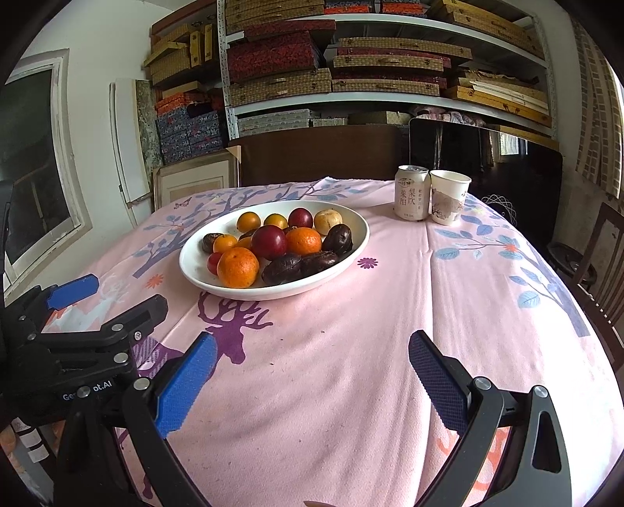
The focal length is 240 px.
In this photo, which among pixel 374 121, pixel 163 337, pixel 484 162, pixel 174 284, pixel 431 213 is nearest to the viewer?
pixel 163 337

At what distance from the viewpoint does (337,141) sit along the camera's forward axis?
104.7 cm

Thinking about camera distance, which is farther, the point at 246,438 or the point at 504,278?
the point at 504,278

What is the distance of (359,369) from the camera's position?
175 millimetres

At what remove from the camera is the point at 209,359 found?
9.9cm

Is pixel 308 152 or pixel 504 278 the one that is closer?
pixel 504 278

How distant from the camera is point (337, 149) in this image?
1.06m

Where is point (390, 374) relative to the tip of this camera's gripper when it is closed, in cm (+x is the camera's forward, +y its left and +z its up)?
(3.6, -5.8, -4.7)

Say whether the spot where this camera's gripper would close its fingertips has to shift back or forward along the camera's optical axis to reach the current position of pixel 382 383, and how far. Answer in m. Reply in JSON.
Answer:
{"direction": "forward", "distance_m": 0.031}

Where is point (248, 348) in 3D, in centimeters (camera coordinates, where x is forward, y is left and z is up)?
(20.1, 5.8, -7.4)

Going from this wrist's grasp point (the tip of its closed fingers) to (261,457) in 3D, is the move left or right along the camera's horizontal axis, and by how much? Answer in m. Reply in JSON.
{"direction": "left", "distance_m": 0.036}

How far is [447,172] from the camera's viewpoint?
14.12 inches

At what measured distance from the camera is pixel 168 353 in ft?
0.64

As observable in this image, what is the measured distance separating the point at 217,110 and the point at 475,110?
1.42 m

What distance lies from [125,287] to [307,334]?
30.0 cm

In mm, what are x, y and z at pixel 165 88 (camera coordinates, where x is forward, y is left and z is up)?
(1066, 1016, 1215)

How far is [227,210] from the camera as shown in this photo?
0.51 meters

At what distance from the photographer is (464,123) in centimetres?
90.5

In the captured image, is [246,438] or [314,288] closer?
[246,438]

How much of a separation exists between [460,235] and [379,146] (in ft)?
2.86

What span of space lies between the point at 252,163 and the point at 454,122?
103.3 centimetres

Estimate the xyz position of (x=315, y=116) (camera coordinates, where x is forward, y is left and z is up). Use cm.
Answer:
(110.3, -1.0, 79.3)

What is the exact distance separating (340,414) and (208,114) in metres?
1.54

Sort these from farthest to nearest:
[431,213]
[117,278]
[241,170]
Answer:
[241,170]
[431,213]
[117,278]

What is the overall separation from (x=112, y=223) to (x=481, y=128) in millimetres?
2007

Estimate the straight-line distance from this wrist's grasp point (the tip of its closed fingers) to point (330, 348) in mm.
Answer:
76

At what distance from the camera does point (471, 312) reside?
0.20 meters
